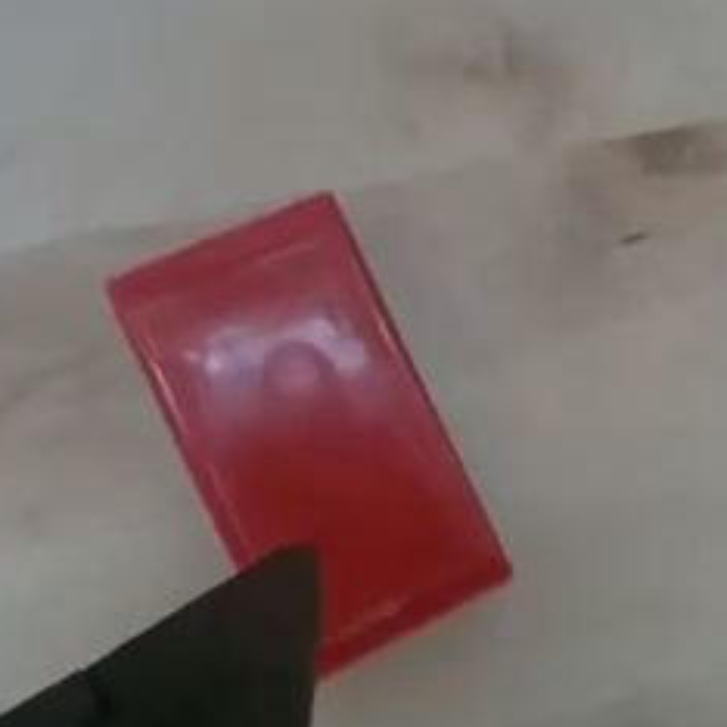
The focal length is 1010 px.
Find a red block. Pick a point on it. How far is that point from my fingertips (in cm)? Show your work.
Where the fingertips would meet: at (563, 587), depth ≈ 11.0 cm
Red block: at (253, 312), depth ≈ 14.4 cm
Forward = object depth - fingertip depth = 14.4 - 11.0 = 3.4 cm
Right of the fingertips ≈ -4.1 cm
Down from the fingertips ≈ -3.3 cm
Total distance = sqrt(forward^2 + right^2 + down^2) = sqrt(3.4^2 + (-4.1)^2 + (-3.3)^2) = 6.3 cm
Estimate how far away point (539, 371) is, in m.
0.166
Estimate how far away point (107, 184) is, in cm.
15.9
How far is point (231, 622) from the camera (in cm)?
8.3
